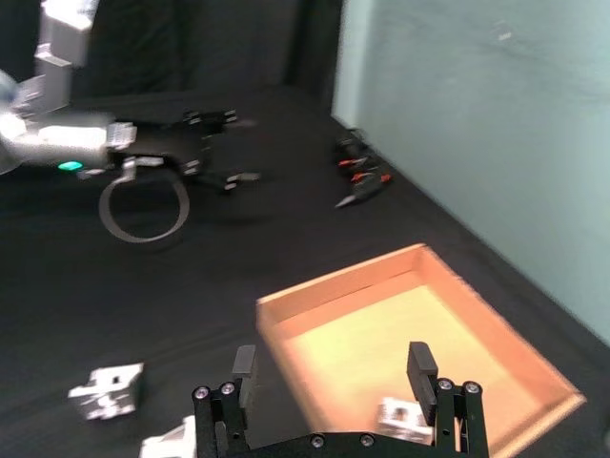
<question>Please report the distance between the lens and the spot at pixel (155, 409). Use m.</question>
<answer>0.299</answer>
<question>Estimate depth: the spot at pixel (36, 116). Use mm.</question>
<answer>341</answer>
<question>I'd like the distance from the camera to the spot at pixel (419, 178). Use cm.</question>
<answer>98.8</answer>
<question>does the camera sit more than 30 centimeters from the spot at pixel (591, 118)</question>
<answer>Yes.</answer>
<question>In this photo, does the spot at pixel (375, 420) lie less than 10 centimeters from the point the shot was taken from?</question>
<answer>No.</answer>
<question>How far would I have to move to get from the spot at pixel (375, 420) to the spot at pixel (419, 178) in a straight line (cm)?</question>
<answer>77.8</answer>
